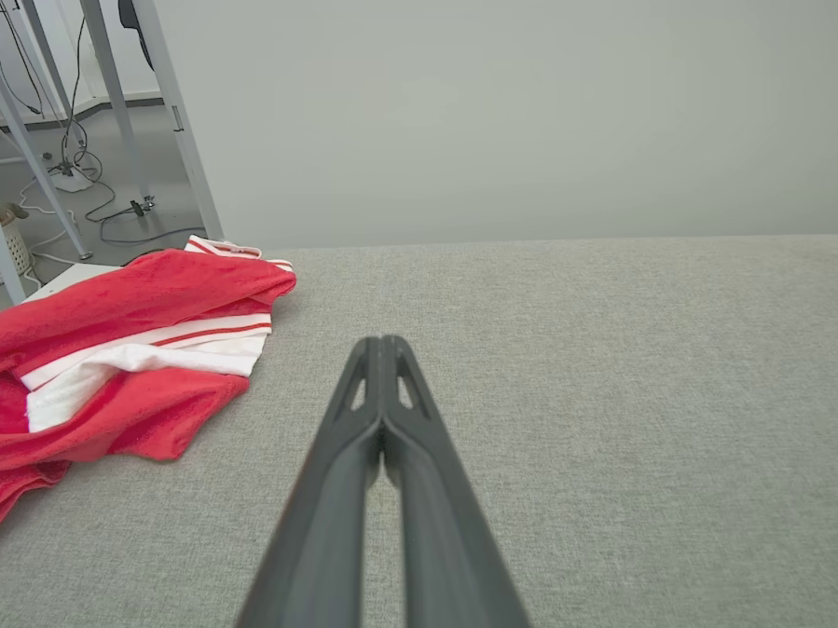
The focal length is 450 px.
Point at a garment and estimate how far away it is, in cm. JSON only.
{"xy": [100, 369], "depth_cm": 26.4}
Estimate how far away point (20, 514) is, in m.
0.25
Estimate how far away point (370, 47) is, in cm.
54.7
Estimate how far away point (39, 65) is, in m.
2.15
